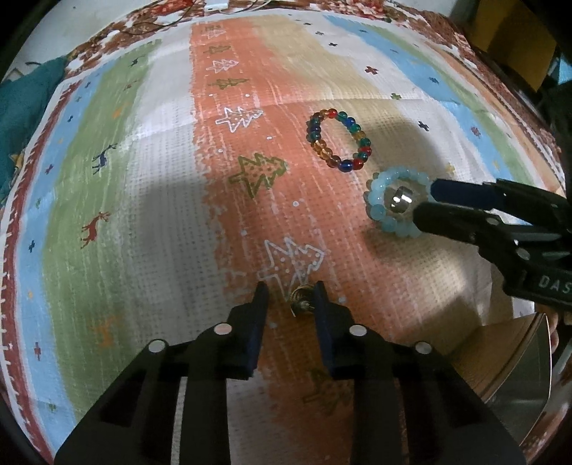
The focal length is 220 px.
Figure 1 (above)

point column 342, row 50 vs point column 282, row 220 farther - point column 342, row 50
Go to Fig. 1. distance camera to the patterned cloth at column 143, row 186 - 14 cm
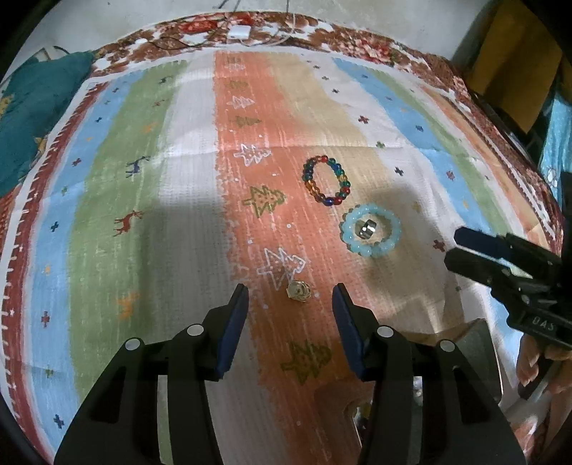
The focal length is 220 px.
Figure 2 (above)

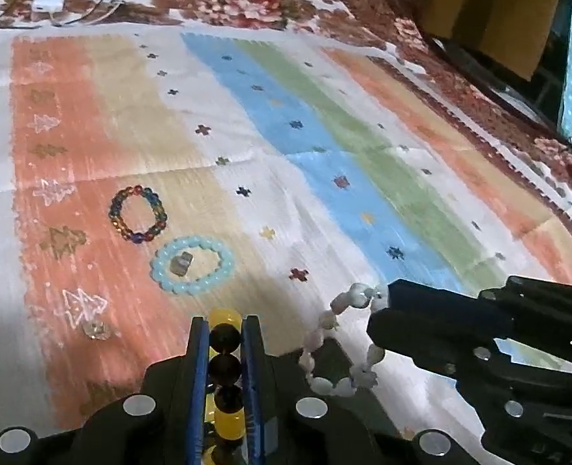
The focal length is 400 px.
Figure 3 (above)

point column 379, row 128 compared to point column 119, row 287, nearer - point column 119, row 287
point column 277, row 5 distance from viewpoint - 95 cm
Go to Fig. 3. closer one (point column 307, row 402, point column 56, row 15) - point column 307, row 402
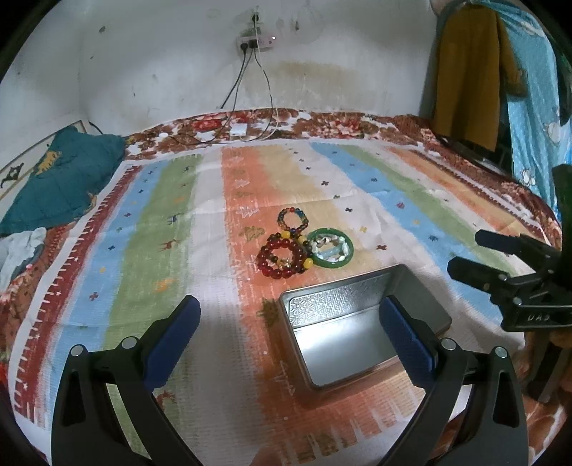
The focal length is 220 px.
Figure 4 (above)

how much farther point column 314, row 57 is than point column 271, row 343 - 63 cm
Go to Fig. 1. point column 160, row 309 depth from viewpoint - 11 cm
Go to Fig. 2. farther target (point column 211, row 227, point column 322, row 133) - point column 322, row 133
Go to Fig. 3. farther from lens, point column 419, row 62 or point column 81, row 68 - point column 419, row 62
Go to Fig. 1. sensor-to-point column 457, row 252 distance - 14 cm
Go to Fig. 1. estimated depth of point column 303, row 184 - 15 cm
